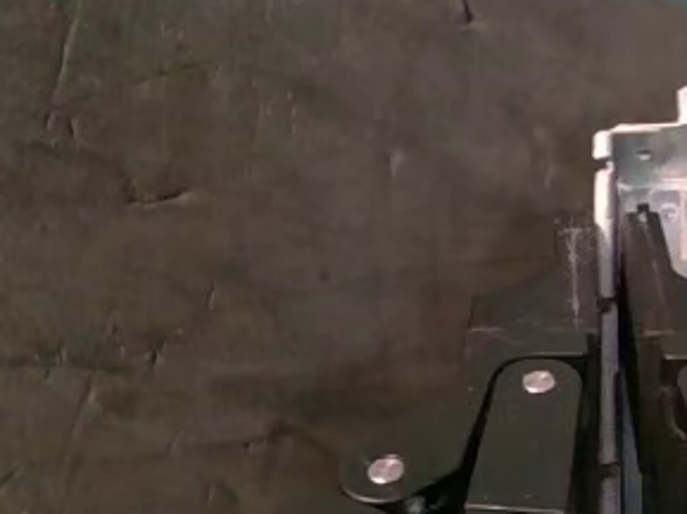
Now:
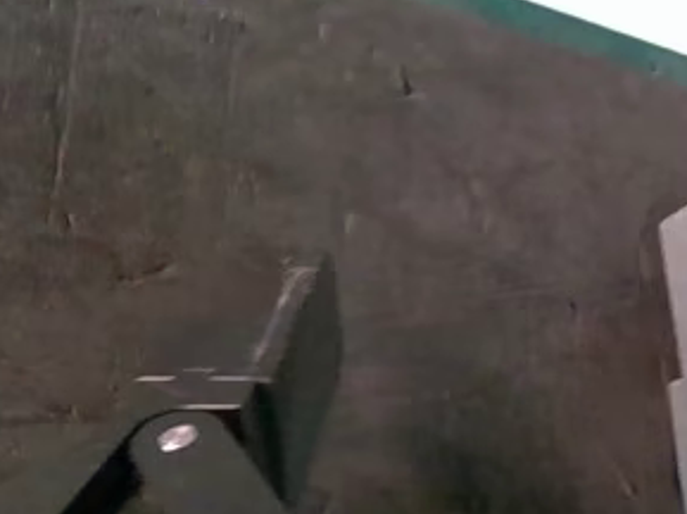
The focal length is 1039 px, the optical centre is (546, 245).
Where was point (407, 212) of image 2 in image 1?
[463, 154]
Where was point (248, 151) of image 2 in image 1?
[286, 67]
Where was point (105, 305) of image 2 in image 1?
[110, 230]
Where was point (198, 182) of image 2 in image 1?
[226, 97]
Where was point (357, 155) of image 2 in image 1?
[410, 84]
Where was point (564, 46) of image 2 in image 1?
out of view
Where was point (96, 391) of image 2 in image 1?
[93, 331]
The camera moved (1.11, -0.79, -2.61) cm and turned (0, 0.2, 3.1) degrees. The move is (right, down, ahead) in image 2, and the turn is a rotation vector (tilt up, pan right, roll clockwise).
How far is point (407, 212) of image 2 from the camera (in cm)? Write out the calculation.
Match in image 1: (463, 154)
Lens distortion: small
Without the rotation = (463, 154) rotated by (0, -0.2, -3.1) degrees = (455, 159)
Parallax in y = 159 - 212 = -53 px
Pixels from centre = 159 - 245 = -86 px
Depth = (focal length * move down - pixels from centre * move ahead) / parallax = (1039 * (-0.79) - (-86) * (-2.61)) / (-53) = (-820.81 - 224.46) / (-53) = -1045.27 / (-53) = 19.7 cm
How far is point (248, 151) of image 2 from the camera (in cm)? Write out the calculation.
Match in image 1: (286, 67)
Lens distortion: small
Without the rotation = (286, 67) rotated by (0, -0.2, -3.1) degrees = (273, 81)
Parallax in y = 81 - 151 = -70 px
Pixels from centre = 81 - 245 = -164 px
Depth = (focal length * move down - pixels from centre * move ahead) / parallax = (1039 * (-0.79) - (-164) * (-2.61)) / (-70) = (-820.81 - 428.04) / (-70) = -1248.85 / (-70) = 17.8 cm
